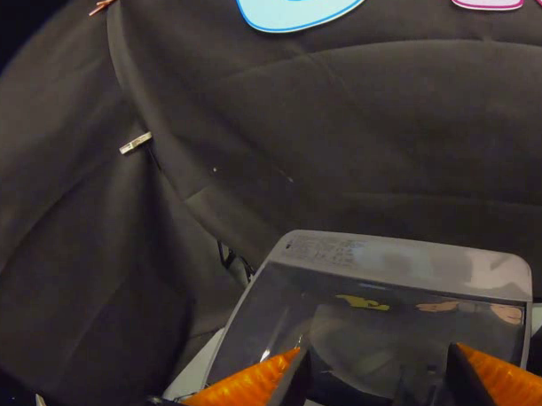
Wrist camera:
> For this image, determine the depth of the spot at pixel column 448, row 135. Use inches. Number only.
17.7
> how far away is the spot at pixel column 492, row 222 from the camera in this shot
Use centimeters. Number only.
50.3
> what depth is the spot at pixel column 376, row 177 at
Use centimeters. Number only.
61.6
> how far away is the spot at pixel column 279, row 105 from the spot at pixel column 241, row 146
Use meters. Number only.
0.201
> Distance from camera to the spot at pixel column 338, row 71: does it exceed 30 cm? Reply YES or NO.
YES
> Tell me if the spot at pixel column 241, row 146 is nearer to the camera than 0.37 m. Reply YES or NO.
NO
